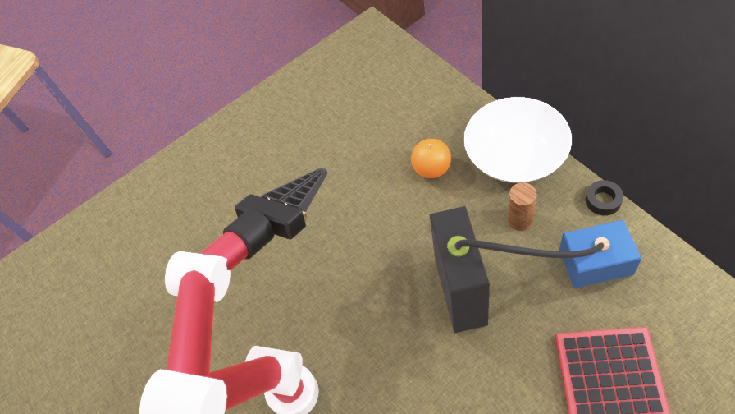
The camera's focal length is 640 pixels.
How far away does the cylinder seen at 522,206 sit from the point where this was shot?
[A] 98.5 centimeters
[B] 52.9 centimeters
[A]
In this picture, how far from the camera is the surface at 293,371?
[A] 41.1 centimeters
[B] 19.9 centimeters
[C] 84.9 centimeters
[C]
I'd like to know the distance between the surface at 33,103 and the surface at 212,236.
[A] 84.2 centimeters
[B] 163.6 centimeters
[B]
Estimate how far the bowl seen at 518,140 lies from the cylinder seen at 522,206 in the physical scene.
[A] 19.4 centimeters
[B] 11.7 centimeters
[A]
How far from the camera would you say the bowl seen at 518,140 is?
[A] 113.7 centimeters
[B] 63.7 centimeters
[A]
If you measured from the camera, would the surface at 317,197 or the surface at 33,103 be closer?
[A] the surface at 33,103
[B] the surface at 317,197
[B]
